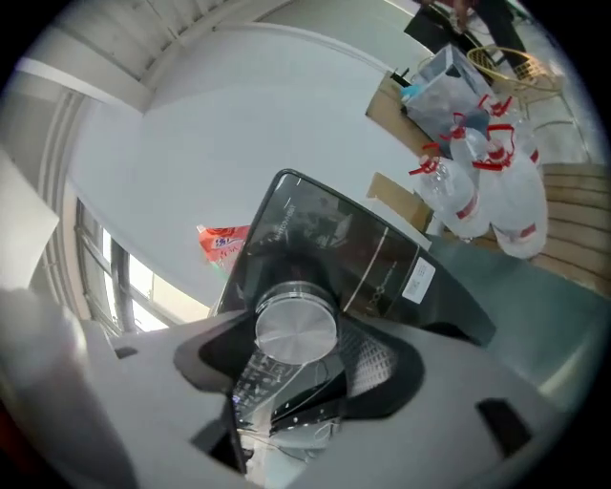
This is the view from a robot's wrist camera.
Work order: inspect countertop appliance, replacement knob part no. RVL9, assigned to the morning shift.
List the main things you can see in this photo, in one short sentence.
There is a dark glossy appliance with a metallic knob, clear plastic bottles with red handles, a red packet, some cardboard, a window and a pale wall.
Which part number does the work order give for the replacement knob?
RVL9
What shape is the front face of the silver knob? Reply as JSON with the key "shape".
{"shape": "circle"}
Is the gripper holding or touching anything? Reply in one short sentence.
The gripper's jaws are around or right next to a round silver knob on a dark glossy appliance.
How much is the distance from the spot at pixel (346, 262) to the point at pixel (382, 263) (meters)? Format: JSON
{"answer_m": 0.031}
